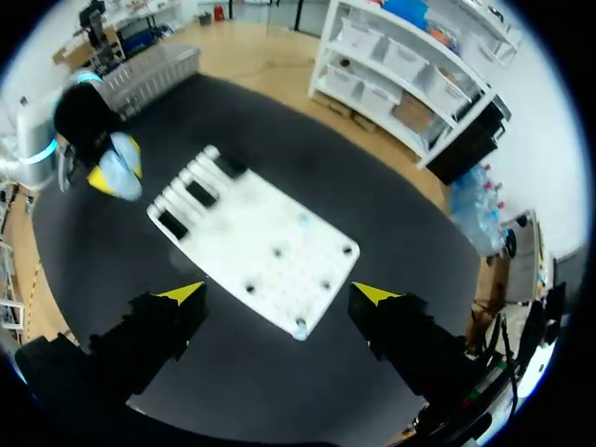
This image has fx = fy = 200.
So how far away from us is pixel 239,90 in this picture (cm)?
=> I'd estimate 37.4 cm.
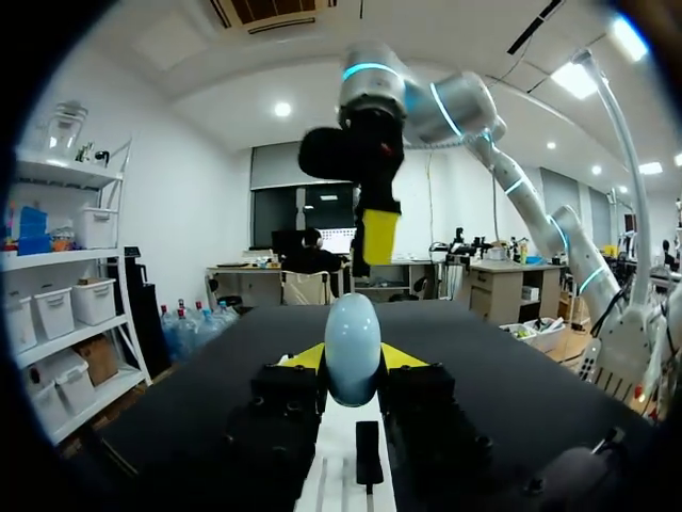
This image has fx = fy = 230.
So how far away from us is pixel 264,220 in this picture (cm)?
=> I'd estimate 303.0 cm.
